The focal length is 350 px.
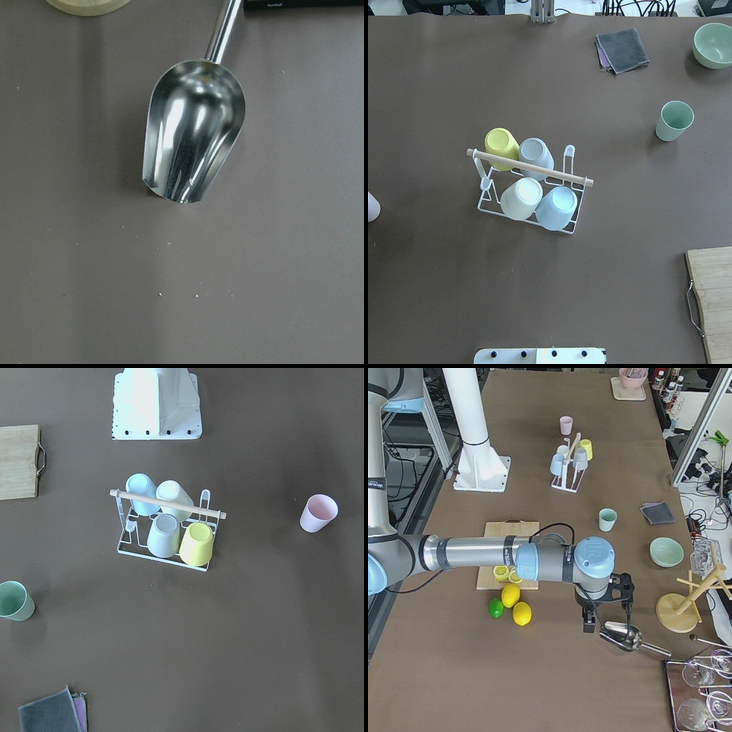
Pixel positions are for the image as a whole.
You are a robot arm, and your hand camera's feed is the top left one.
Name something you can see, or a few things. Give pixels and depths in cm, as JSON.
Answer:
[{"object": "metal scoop", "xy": [193, 144], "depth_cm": 35.9}]

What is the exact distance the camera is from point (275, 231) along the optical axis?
1.240 feet

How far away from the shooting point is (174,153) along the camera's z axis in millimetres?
360

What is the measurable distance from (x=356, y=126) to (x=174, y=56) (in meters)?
0.214

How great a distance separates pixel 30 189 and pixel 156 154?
0.154 meters

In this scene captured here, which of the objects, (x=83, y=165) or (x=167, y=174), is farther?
(x=83, y=165)

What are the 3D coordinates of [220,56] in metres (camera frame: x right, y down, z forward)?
(0.038, -0.125, 0.349)

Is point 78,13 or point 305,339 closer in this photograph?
point 305,339

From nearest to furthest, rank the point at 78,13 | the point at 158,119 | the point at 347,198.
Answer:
the point at 158,119 < the point at 347,198 < the point at 78,13

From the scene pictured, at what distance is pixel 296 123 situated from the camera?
38.2 centimetres

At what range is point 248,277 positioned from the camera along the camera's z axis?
37.7 centimetres

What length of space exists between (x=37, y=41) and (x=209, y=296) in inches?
13.65

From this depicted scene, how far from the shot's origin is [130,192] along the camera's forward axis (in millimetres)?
390

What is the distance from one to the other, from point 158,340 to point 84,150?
22.3cm

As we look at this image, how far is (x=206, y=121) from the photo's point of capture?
1.170ft

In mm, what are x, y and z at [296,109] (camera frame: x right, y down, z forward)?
(125, -79, 383)

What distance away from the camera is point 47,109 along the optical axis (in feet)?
1.312

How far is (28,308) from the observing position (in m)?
0.390
